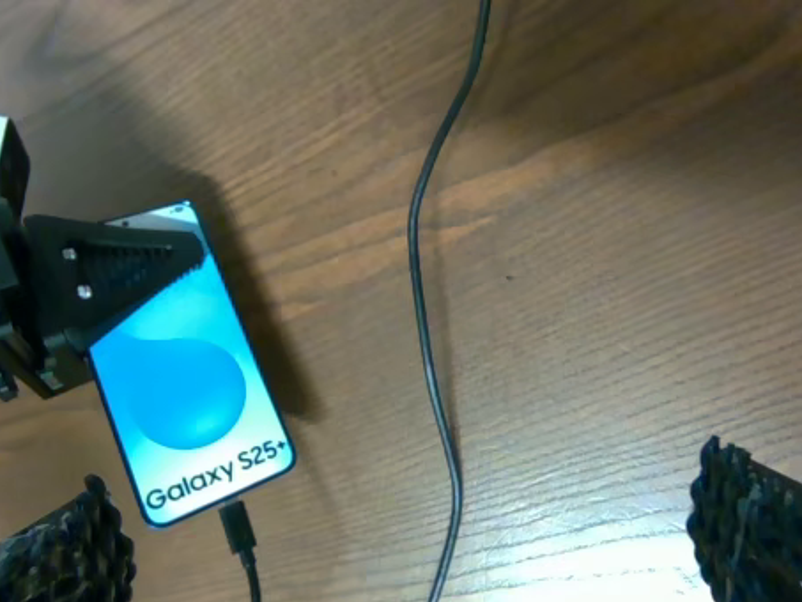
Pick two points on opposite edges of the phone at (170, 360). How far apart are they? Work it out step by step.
True span ≈ 7.5 cm
Opposite edges: (99, 390), (243, 331)
Span in pixels = √((243 − 99)² + (390 − 331)²) = 156 px
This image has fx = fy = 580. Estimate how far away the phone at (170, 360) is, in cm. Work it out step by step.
Depth = focal length × true span ÷ span in pixels = 580 × 7.5 ÷ 156 = 27.9 cm
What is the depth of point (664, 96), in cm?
25.5
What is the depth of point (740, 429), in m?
0.243
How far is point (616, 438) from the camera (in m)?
0.262
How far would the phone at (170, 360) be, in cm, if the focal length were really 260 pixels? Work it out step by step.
Depth = focal length × true span ÷ span in pixels = 260 × 7.5 ÷ 156 = 12.5 cm
